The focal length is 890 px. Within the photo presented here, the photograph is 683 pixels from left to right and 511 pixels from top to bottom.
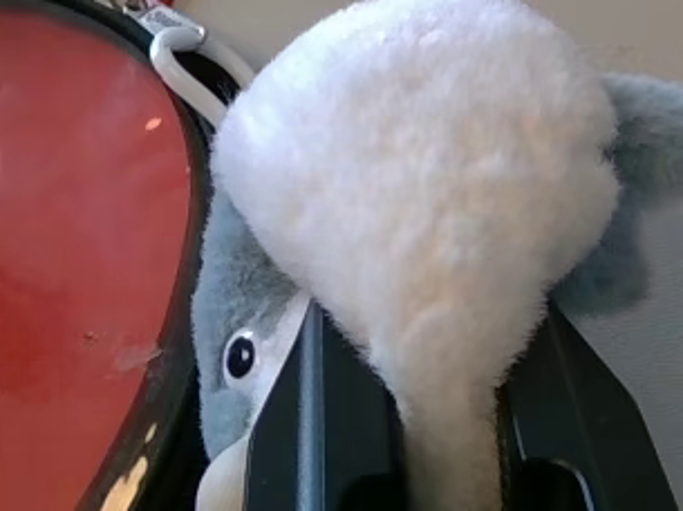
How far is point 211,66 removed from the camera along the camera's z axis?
21.6 centimetres

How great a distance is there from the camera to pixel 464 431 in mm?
98

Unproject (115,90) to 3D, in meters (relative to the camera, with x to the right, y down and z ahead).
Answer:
(-0.055, -0.040, 0.219)

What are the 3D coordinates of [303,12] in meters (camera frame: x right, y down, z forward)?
(-0.009, -0.060, 0.215)

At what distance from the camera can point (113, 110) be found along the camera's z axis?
217mm

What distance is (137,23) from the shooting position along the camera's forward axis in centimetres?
21.8

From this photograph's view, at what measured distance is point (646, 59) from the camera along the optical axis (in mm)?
185

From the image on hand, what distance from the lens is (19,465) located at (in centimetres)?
19.6

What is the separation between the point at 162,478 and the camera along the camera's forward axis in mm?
182

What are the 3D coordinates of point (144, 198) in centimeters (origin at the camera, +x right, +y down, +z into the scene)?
(-4.5, -1.3, 20.6)

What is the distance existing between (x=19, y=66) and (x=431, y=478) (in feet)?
0.586

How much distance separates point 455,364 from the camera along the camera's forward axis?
3.82 inches

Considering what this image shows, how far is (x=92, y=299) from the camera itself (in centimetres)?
20.4
